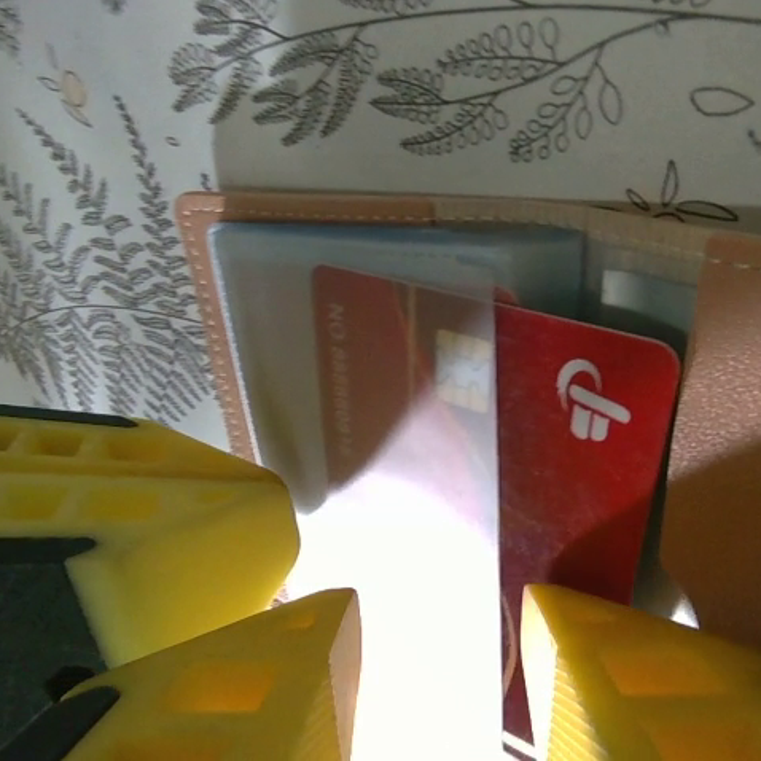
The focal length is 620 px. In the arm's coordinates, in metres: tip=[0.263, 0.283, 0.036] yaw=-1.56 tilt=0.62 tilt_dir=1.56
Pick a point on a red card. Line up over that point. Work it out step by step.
Red card: at (589, 459)
Spot straight below the gripper: (469, 585)
Offset right in the picture ≈ 0.017 m
Offset up in the picture ≈ 0.029 m
Picture right, in the arm's axes = (cos(yaw), sin(yaw)) = (cos(-1.56), sin(-1.56)) = (0.011, -1.000)
Picture up, in the arm's axes = (-sin(yaw), cos(yaw)) = (1.000, 0.011)
Move = offset right × picture right + offset up × picture up = 0.017 × (0.011, -1.000) + 0.029 × (1.000, 0.011) = (0.029, -0.017) m
Target = tip + move = (0.263, 0.283) + (0.029, -0.017) = (0.292, 0.266) m
Length of the move = √(0.029² + (-0.017)²) = 0.034 m
Lined up already (within 0.02 m)? 0.034 ≥ 0.02, so no
